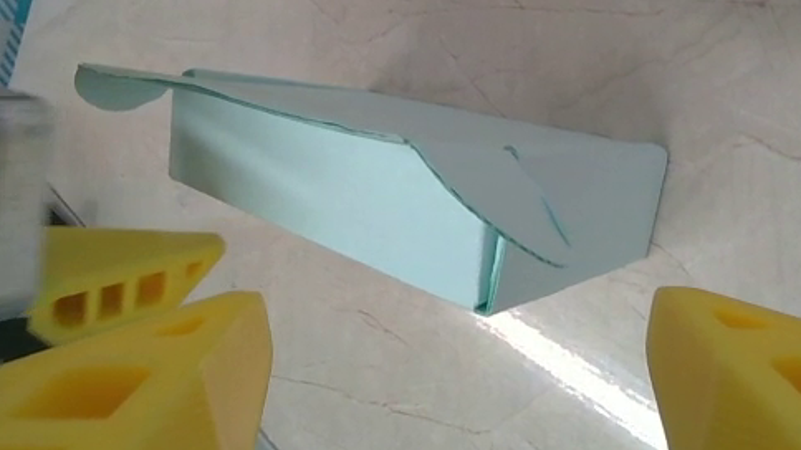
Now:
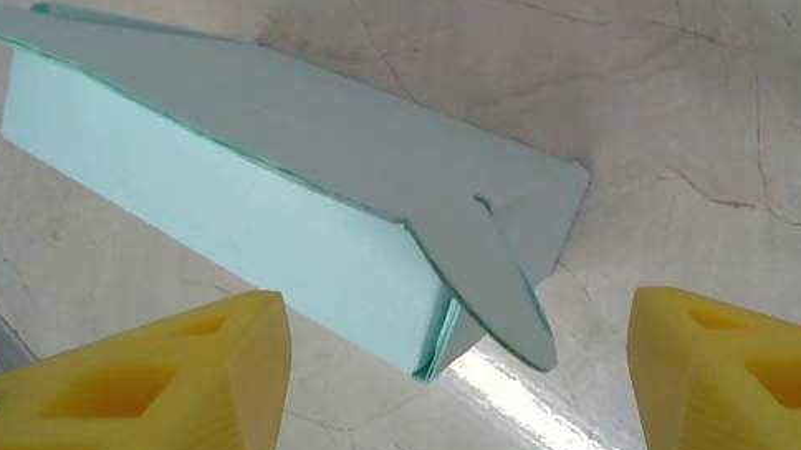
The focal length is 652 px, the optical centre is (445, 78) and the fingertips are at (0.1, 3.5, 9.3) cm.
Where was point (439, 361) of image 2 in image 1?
[495, 296]
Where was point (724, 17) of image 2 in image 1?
out of view
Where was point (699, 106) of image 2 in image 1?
[761, 69]
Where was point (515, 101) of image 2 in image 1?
[590, 99]
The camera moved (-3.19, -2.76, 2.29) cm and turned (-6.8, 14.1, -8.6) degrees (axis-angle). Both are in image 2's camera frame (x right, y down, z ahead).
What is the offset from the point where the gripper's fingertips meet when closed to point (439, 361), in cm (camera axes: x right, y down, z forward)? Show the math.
Same point in image 1: (495, 296)
Lens distortion: small
Without the rotation = (495, 296) rotated by (6.8, -14.1, 8.6) degrees = (308, 209)
Disparity in y = 209 - 361 = -152 px
Pixels from centre = 209 - 78 = 131 px
Depth = (focal length * move down - pixels from centre * move ahead) / disparity = (652 * (-2.76) - 131 * 2.29) / (-152) = (-1799.52 - 299.99) / (-152) = -2099.51 / (-152) = 13.8 cm
Right of the camera = (x - centre x) * depth / focal length = (439 - 445) * 13.8 / 652 = -0.1 cm
Down from the camera = (y - centre y) * depth / focal length = (361 - 78) * 13.8 / 652 = 6.0 cm
From the fingertips = (right, down, depth) - fingertips = (-0.1, 6.0, 13.8) - (0.1, 3.5, 9.3) = (-0.2, 2.5, 4.5) cm
If I closed now, would that point be between the fingertips? no
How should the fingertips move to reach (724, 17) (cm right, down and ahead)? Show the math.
Same point in image 1: out of view, so can't triangulate
Depth by eye ~ 21.4 cm
Right of the camera = (x - centre x) * depth / focal length = (724 - 445) * 21.4 / 652 = 9.2 cm
Down from the camera = (y - centre y) * depth / focal length = (17 - 78) * 21.4 / 652 = -2.0 cm
From the fingertips = (right, down, depth) - fingertips = (9.2, -2.0, 21.4) - (0.1, 3.5, 9.3) = (9.1, -5.5, 12.1) cm
If I closed now, would that point be between the fingertips? no
